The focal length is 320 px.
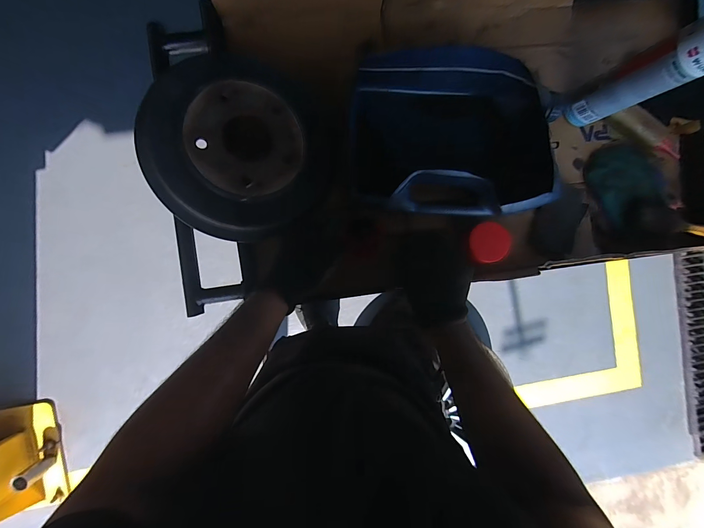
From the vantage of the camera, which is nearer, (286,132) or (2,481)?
(286,132)

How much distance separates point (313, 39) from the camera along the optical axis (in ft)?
1.584

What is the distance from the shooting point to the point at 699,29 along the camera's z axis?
15.10 inches

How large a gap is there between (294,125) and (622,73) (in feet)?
1.592

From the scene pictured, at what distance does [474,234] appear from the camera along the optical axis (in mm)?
487

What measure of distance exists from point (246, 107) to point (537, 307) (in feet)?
4.908

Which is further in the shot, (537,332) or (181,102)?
(537,332)

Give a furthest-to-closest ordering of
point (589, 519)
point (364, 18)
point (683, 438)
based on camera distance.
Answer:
point (683, 438) → point (364, 18) → point (589, 519)

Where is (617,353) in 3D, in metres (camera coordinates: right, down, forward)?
(1.274, 0.432, 1.531)

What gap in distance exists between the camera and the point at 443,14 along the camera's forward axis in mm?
531

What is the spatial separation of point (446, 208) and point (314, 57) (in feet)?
1.021

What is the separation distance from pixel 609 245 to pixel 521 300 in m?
1.020

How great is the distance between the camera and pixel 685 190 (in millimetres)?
580

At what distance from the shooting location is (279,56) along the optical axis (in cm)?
48.7

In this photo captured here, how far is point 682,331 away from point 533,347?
79.1 cm

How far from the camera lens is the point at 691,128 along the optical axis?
0.567 m

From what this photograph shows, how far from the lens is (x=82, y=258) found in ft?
4.463

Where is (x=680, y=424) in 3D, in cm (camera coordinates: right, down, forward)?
(164.9, 80.9, 160.3)

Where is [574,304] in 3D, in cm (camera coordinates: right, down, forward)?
(101.3, 18.5, 145.4)

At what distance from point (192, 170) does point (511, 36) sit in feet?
1.831

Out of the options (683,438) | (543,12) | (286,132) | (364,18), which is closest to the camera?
(286,132)

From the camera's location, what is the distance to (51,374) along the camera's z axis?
1297 millimetres

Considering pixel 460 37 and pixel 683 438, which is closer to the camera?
pixel 460 37
